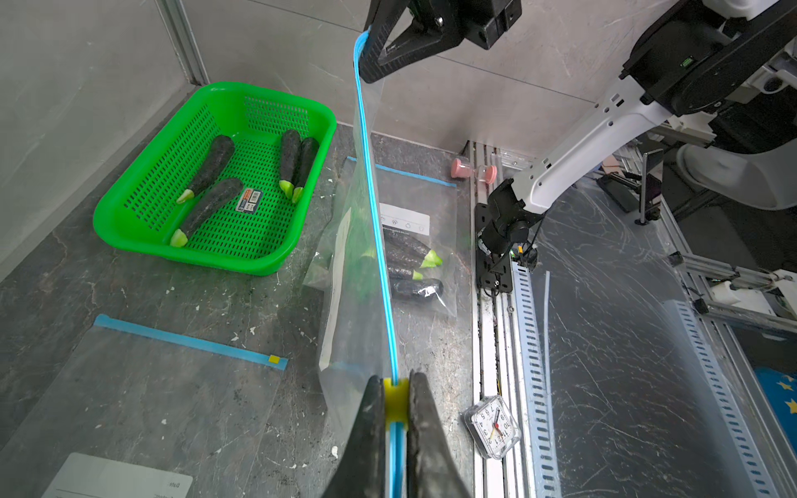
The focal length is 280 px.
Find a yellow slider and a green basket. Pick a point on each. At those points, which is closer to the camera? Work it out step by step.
Yellow slider: pixel (397, 401), depth ≈ 8.3 cm
Green basket: pixel (267, 96), depth ≈ 57.7 cm
Compare the depths: 8.3 < 57.7
Closer to the camera: yellow slider
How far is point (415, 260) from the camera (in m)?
0.514
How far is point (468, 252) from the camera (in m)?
0.576
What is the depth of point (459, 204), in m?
0.642
